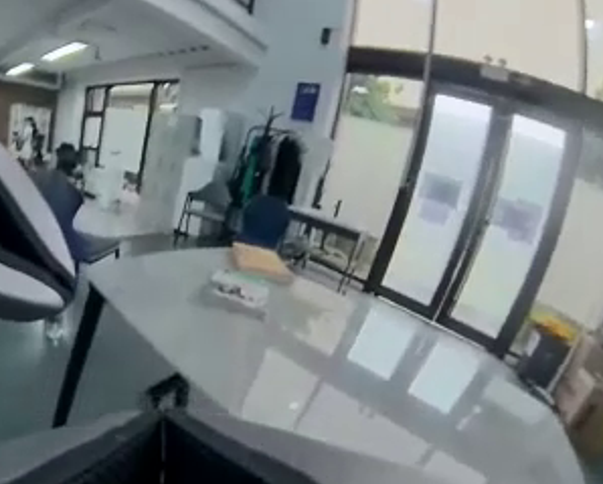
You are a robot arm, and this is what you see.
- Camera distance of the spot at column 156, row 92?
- 459.0 cm
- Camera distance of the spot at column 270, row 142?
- 349.6 cm
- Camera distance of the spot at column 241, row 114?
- 384.8 cm
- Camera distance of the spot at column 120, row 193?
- 488.4 cm
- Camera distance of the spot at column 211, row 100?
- 398.9 cm
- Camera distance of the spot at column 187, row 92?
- 414.5 cm
